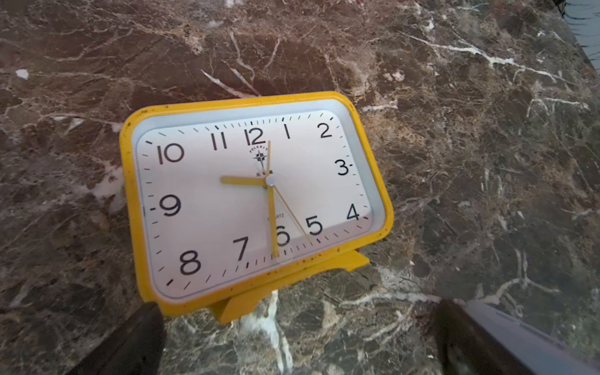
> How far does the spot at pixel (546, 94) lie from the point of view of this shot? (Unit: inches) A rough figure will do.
16 inches
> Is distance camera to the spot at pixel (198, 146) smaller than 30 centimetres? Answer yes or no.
yes
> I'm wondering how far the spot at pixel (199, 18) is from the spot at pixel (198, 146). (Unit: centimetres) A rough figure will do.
12 centimetres
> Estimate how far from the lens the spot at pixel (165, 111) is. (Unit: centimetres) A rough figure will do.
15 centimetres
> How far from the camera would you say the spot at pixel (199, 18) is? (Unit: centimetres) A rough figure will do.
22 centimetres
